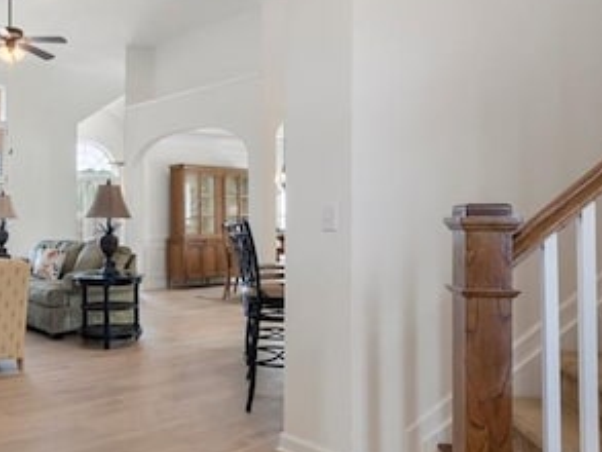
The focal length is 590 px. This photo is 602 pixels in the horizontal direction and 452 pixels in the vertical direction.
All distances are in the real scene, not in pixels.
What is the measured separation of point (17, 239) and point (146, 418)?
6.37 m

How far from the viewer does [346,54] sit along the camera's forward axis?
264 centimetres

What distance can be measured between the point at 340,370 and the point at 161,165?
6938 millimetres

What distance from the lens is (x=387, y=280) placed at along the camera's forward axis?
268 cm

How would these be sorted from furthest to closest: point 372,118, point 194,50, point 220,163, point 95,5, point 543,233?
1. point 220,163
2. point 194,50
3. point 95,5
4. point 372,118
5. point 543,233

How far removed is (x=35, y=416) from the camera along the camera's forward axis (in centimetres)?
316

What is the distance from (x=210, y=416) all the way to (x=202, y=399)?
31cm

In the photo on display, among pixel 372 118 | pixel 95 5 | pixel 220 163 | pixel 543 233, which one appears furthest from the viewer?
pixel 220 163

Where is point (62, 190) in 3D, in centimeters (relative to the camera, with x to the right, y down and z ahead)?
(-381, -58, 893)

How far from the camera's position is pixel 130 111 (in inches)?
326

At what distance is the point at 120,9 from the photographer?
6.61m

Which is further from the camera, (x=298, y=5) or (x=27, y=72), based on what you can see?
(x=27, y=72)

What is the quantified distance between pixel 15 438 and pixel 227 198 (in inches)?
276

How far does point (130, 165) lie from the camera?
830cm

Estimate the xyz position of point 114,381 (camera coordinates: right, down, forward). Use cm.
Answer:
(-130, 107, 395)

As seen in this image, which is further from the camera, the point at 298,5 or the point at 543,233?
the point at 298,5

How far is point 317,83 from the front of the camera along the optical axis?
9.03 feet

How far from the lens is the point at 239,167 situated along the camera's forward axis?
1004cm

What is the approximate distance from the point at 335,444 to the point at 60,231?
7.43 m

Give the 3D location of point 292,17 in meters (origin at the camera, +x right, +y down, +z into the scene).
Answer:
(-0.06, -1.00, 2.87)

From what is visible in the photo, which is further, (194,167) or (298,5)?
(194,167)

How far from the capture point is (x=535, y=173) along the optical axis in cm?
280

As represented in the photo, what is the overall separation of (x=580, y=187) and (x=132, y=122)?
745 centimetres
